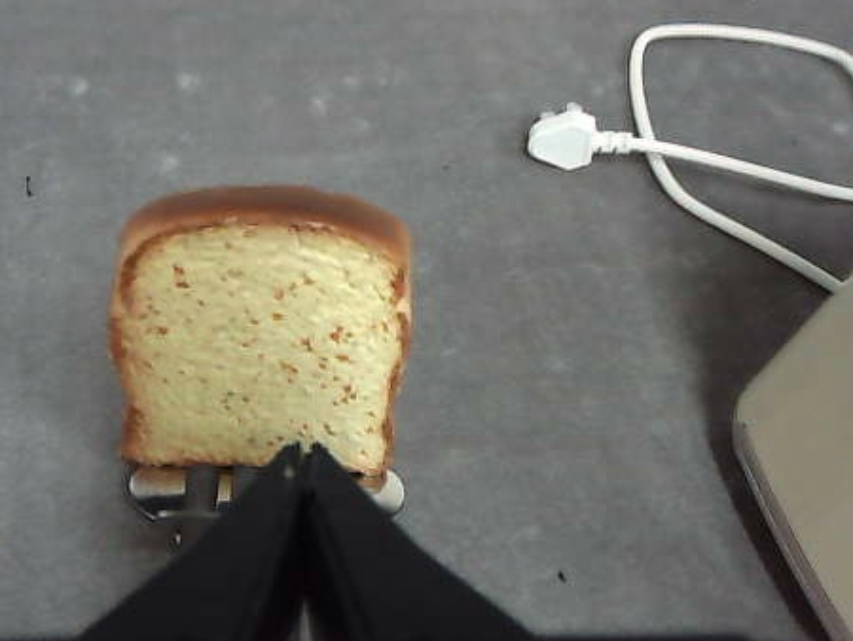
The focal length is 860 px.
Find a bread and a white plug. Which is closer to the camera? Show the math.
Bread: at (260, 298), depth ≈ 29.5 cm
White plug: at (563, 137), depth ≈ 49.7 cm
Depths: 29.5 < 49.7
Answer: bread
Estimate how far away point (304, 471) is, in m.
0.120
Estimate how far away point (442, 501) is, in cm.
37.2
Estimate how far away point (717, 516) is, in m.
0.378
